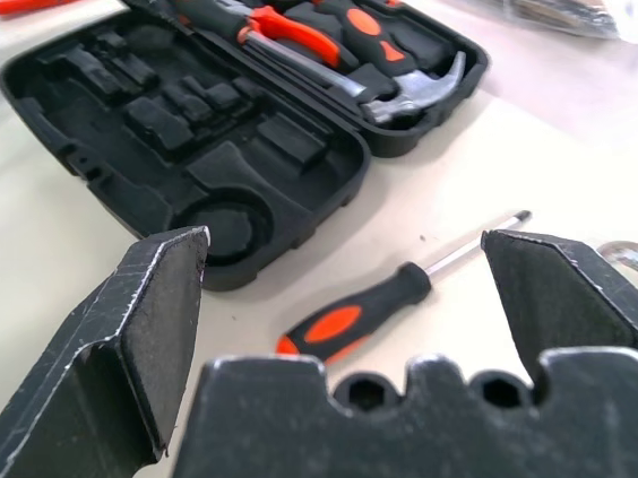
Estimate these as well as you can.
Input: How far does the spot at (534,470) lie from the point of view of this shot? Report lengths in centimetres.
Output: It's 4 cm away.
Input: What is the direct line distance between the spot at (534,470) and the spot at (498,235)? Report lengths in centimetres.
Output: approx 6 cm
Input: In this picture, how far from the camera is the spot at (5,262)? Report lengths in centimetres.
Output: Its depth is about 25 cm.
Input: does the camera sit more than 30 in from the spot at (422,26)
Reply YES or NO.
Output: NO.
